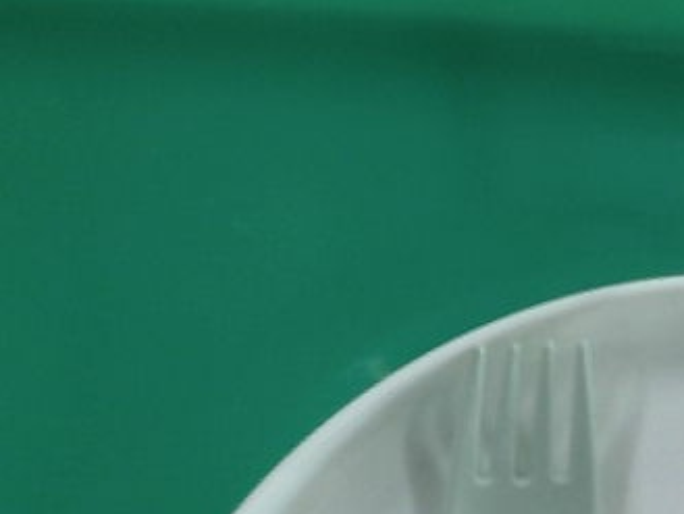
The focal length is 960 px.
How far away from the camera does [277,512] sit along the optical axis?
0.143 m

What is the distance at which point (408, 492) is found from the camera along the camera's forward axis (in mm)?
150

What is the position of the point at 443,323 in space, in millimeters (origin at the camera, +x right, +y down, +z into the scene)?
(17, 11, 159)

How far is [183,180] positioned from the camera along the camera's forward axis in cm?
16.0

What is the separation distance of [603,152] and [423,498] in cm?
6.3

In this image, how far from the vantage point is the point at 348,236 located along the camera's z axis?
15.9cm

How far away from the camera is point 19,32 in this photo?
6.30 inches

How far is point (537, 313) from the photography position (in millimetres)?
138

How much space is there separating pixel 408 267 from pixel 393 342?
0.041ft

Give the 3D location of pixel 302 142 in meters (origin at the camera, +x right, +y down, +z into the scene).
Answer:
(-0.006, -0.019, 0.158)

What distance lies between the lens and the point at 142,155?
160 millimetres

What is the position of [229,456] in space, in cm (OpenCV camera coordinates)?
(-1.8, 3.2, 16.1)

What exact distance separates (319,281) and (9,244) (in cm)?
4.9

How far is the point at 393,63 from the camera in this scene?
15.7cm

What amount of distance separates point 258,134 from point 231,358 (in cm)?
3.7

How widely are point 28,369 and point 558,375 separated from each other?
0.277ft

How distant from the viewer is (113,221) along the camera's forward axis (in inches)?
6.33
